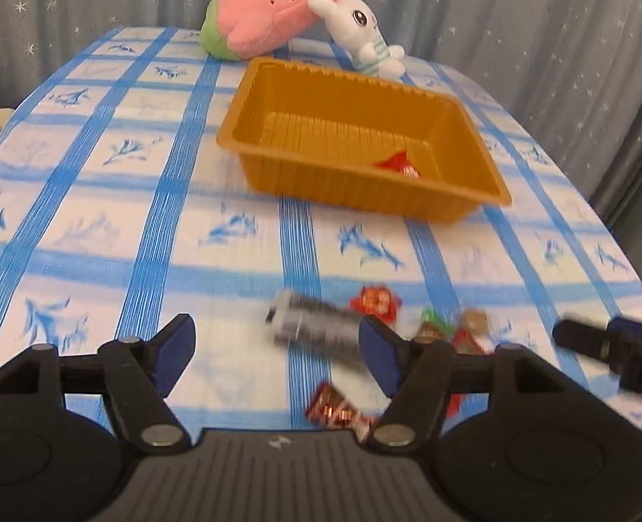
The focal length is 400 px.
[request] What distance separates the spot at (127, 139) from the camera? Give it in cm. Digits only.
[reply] 38.0
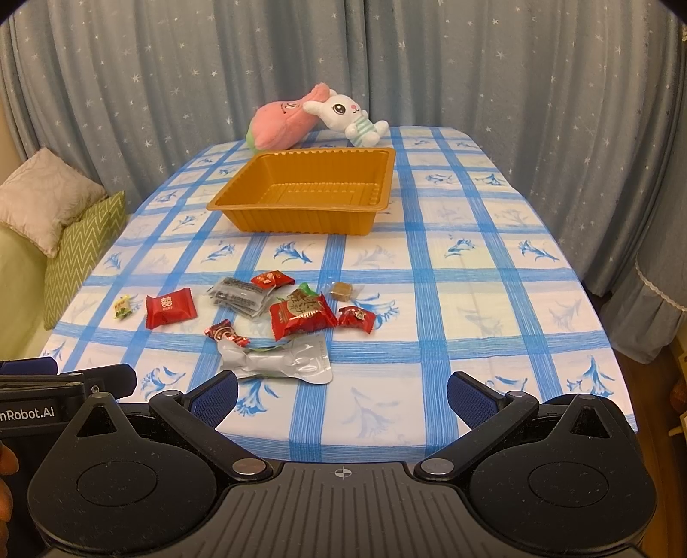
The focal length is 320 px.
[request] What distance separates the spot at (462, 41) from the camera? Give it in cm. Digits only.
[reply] 66.6
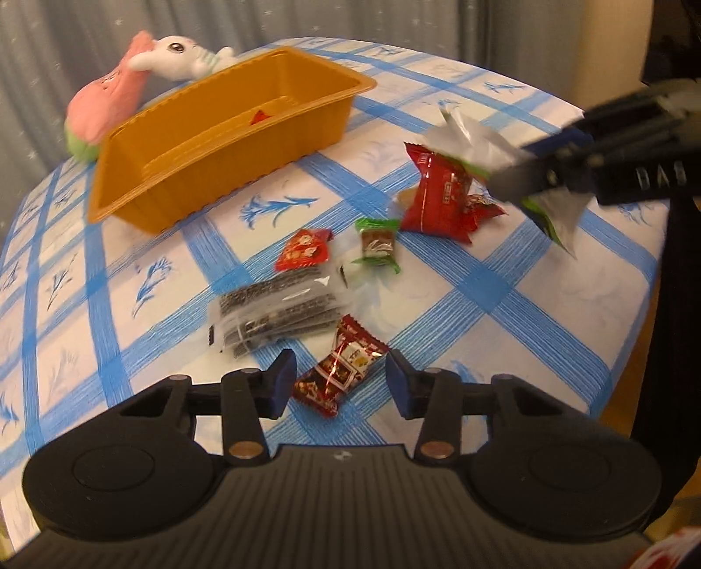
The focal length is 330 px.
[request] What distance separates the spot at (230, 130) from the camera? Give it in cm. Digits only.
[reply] 35.8
